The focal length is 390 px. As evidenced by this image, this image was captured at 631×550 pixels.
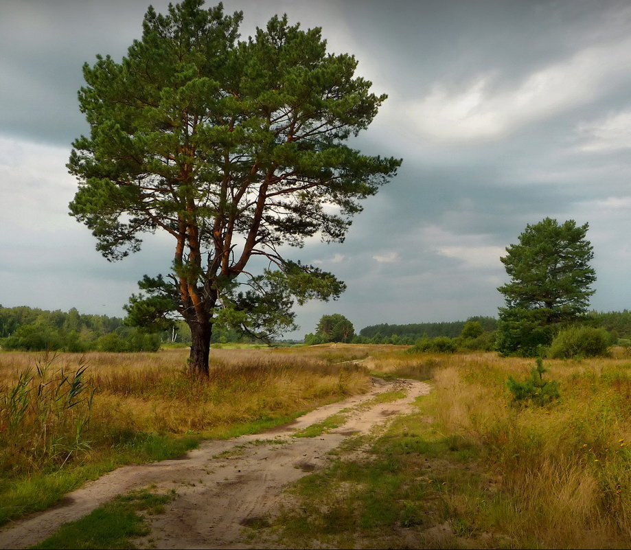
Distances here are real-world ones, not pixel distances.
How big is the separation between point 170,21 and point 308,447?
57.0ft

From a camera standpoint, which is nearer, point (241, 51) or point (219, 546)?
point (219, 546)

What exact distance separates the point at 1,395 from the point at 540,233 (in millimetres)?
42915

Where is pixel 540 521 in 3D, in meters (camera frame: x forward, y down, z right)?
(4.39, 2.81, 2.57)

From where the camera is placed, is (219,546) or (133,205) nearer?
(219,546)

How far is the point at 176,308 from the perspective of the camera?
16109 millimetres

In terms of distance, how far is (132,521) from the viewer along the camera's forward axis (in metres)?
4.57

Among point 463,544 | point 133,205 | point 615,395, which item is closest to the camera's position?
point 463,544

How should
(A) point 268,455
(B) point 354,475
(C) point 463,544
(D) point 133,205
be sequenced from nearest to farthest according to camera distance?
(C) point 463,544
(B) point 354,475
(A) point 268,455
(D) point 133,205

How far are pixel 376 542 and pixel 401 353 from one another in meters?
41.3

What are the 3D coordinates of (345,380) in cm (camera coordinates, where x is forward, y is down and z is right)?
(1836, 500, 141)

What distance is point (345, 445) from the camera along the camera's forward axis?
8.72 meters

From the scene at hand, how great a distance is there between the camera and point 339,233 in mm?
18391

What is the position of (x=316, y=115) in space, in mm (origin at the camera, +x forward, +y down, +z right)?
(16219, -6703, 29)

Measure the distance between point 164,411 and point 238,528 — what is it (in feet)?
20.4

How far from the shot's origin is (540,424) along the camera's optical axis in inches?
300

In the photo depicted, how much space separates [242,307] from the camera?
16.7 m

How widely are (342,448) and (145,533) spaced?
4.94m

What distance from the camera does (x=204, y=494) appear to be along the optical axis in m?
5.64

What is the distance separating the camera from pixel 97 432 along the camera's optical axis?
7855mm

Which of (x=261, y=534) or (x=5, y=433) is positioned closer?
(x=261, y=534)

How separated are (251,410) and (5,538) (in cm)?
783

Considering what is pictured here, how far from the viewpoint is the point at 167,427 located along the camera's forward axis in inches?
375
